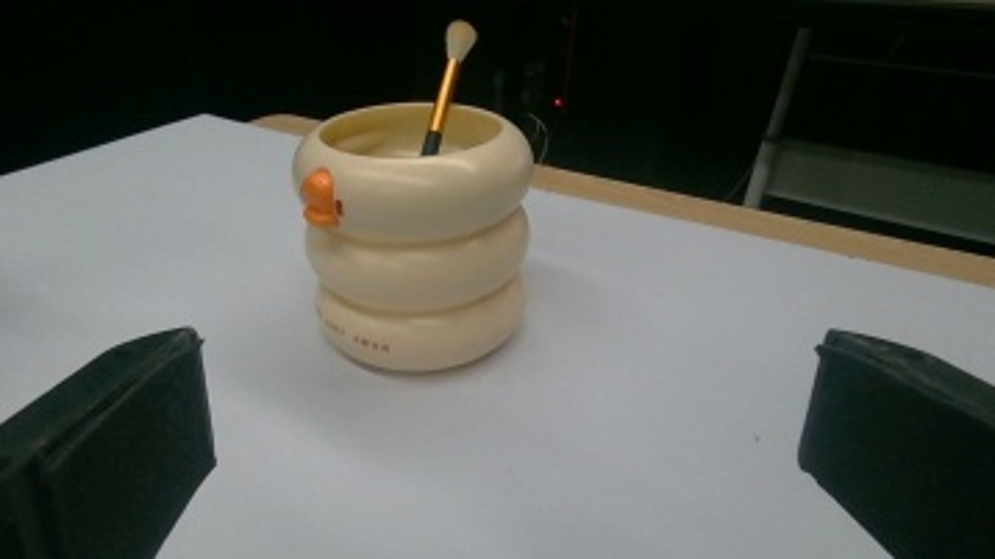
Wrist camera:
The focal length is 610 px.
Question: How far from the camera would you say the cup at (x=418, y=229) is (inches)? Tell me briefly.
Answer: 9.0 inches.

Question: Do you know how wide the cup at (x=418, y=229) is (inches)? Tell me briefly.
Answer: The cup at (x=418, y=229): about 3.6 inches.

